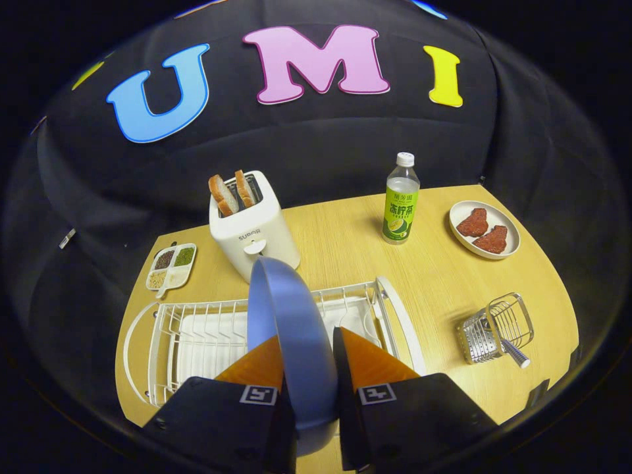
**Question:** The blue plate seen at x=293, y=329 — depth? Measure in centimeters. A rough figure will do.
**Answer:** 10 centimetres

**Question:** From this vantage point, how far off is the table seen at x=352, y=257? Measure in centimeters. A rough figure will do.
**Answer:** 43 centimetres

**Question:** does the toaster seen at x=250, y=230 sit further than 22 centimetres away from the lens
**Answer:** yes

